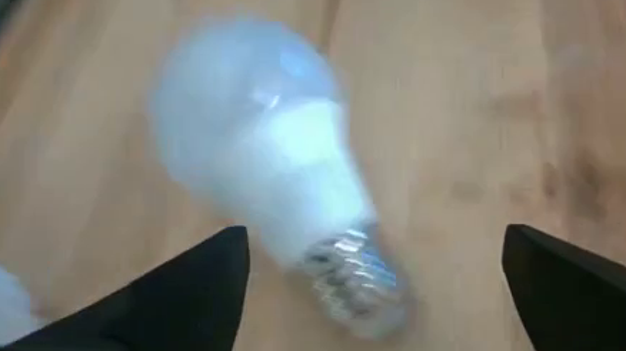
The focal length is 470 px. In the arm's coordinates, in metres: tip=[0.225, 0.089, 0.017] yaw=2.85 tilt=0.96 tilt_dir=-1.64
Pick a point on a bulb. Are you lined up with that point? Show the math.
Bulb: at (300, 199)
Spot straight below the gripper: (402, 281)
Offset right in the image ~ -0.022 m
Offset up in the image ~ 0.016 m
Image right, in the arm's axes = (cos(yaw), sin(yaw)) = (cos(2.85), sin(2.85)) = (-0.958, 0.287)
Image up, in the arm's axes = (-sin(yaw), cos(yaw)) = (-0.287, -0.958)
Move = offset right * image right + offset up * image up = -0.022 * (-0.958, 0.287) + 0.016 * (-0.287, -0.958) = (0.016, -0.022) m
Goal = tip + move = (0.225, 0.089) + (0.016, -0.022) = (0.241, 0.067) m
Distance to move = sqrt(0.016**2 + (-0.022)**2) = 0.027 m
Lined up (within 0.02 m)? 0.027 >= 0.02, so no
